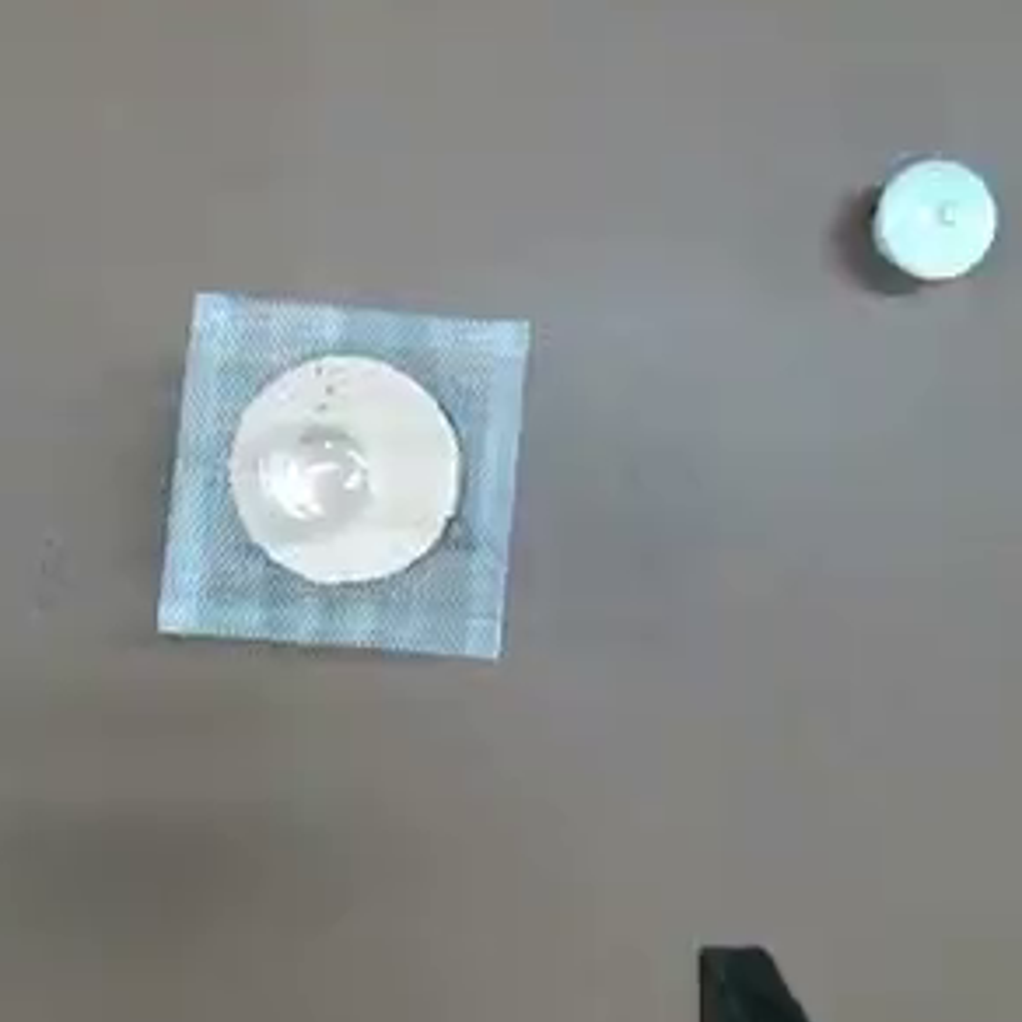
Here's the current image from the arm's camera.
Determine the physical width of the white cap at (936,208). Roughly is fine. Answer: Approximately 52 mm.
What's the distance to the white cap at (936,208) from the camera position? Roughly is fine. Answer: 588 mm from the camera.
